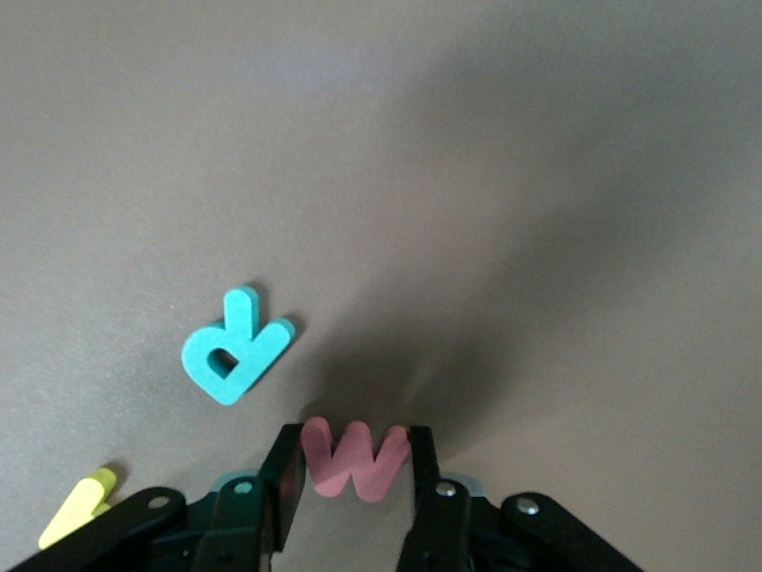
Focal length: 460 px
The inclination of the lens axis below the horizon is 83 degrees.
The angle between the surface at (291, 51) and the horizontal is 0 degrees.
